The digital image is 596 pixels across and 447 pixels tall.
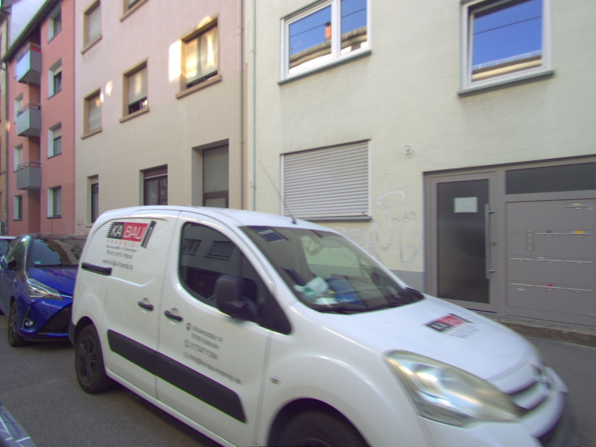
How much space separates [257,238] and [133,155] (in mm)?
10688

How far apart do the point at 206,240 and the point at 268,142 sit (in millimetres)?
5030

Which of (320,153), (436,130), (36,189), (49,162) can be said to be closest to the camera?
(436,130)

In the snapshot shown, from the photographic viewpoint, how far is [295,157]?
7.37 m

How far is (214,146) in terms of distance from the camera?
9367mm

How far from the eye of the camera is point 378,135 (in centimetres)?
619

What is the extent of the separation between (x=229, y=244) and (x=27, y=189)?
20.4m

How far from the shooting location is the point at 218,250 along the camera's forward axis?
329 centimetres

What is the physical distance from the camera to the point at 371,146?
6339 millimetres

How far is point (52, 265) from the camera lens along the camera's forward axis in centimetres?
522

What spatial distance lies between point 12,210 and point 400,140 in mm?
23687

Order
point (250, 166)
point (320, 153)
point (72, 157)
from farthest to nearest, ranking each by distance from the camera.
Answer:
point (72, 157), point (250, 166), point (320, 153)

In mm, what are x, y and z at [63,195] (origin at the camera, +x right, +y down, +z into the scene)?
(-10053, -1178, 15639)

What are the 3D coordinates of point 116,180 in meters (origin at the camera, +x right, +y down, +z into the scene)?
(-6.14, -1.41, 12.40)

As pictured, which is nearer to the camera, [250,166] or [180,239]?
[180,239]

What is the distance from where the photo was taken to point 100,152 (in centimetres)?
1327

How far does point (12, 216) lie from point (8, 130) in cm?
513

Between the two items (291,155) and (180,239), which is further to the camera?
(291,155)

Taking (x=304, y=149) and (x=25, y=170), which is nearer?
(x=304, y=149)

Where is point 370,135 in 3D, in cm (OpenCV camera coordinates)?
(122, -145, 630)

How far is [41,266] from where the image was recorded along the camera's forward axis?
5.17 meters

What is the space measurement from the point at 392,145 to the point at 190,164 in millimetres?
5593

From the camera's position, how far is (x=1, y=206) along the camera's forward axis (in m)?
23.0
